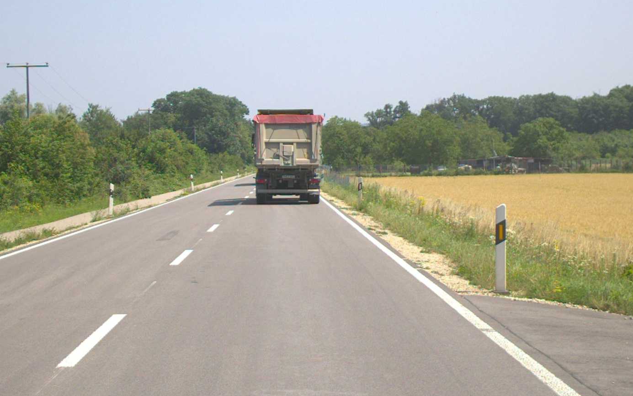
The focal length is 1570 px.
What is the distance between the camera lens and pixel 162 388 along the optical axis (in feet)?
34.4

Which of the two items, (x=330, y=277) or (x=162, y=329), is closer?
(x=162, y=329)

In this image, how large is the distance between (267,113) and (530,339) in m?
45.4

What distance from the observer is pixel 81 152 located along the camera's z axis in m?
71.7

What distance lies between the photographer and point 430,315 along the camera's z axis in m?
15.6

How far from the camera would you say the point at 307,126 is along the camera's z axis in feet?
193

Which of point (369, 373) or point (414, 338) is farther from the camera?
point (414, 338)

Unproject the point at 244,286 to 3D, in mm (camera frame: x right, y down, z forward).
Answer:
(-879, 1077, 19225)

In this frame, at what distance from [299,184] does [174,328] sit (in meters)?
50.2

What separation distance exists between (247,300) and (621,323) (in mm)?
4156

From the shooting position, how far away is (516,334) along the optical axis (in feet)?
45.9

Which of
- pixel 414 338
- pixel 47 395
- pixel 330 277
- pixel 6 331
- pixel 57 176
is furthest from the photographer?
pixel 57 176

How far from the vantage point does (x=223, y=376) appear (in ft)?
36.9

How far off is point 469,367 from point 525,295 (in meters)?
7.19

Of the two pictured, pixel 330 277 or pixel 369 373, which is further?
pixel 330 277

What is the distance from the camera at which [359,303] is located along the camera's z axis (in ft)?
55.7

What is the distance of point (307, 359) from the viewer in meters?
12.1

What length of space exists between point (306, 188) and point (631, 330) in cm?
4396

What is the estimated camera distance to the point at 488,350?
501 inches

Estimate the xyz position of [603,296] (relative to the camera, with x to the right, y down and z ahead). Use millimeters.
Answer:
(3237, 1096, 17697)

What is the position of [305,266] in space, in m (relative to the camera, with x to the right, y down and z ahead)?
(-0.17, 1.00, 23.10)

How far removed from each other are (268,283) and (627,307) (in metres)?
4.70

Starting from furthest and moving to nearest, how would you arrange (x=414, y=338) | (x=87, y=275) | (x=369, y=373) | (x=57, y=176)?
(x=57, y=176) → (x=87, y=275) → (x=414, y=338) → (x=369, y=373)
